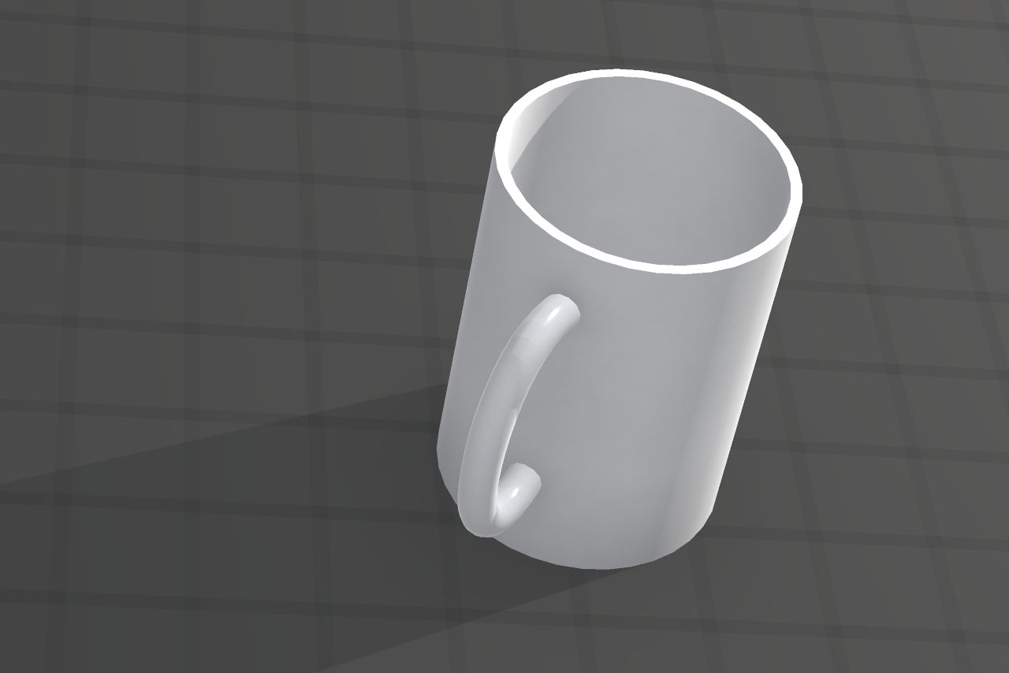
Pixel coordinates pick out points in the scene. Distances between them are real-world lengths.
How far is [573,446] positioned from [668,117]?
0.298ft

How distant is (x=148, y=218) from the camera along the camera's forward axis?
2.802ft

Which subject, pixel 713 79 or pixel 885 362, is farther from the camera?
pixel 713 79

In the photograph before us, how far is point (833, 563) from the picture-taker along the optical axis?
2.610 feet

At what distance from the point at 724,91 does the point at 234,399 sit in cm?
21.8

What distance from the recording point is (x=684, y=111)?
767 millimetres

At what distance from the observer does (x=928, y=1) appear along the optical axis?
3.254ft

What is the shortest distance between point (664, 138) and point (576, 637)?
133 mm

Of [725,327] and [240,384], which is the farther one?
[240,384]

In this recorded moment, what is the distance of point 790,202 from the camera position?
734mm

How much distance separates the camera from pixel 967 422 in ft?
2.770

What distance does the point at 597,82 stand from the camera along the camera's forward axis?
761mm

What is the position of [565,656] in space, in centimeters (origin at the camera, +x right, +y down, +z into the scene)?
(1.6, 8.2, 75.7)

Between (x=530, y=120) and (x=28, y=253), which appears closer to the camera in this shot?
(x=530, y=120)

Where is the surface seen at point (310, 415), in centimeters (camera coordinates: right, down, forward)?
(-5.3, 2.2, 80.6)

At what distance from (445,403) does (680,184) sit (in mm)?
86

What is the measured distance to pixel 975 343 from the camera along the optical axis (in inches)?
34.23
